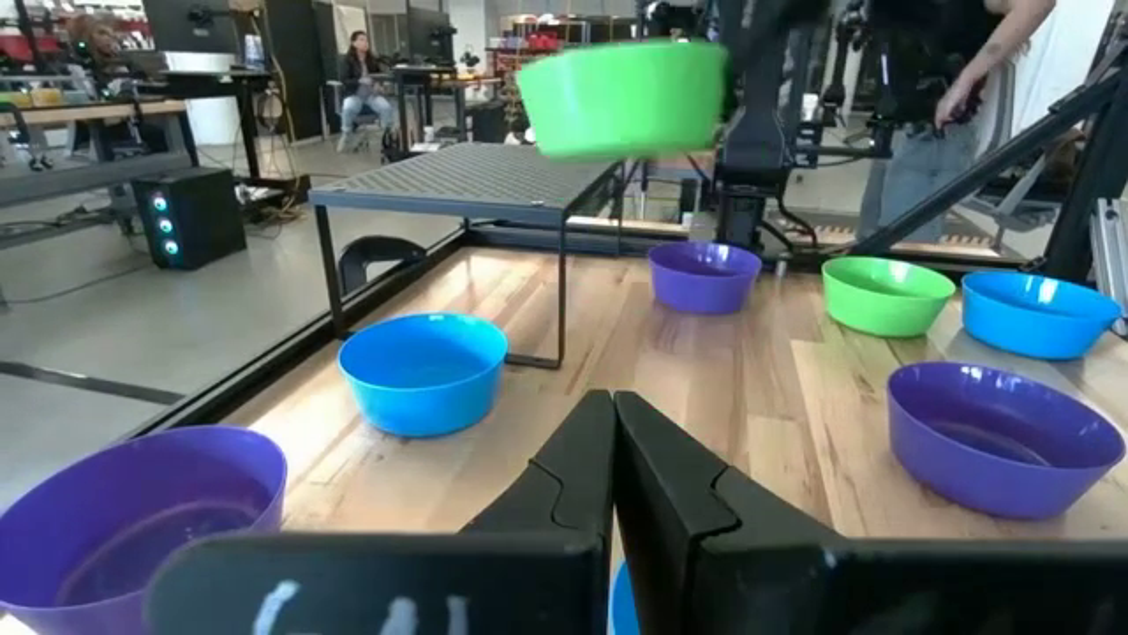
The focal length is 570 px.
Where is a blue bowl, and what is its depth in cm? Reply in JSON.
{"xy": [420, 362], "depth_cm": 46.0}
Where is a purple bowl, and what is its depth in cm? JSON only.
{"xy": [1000, 441], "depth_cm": 38.4}
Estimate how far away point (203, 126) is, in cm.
415.7
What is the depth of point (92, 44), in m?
3.132
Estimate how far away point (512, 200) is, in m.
0.443
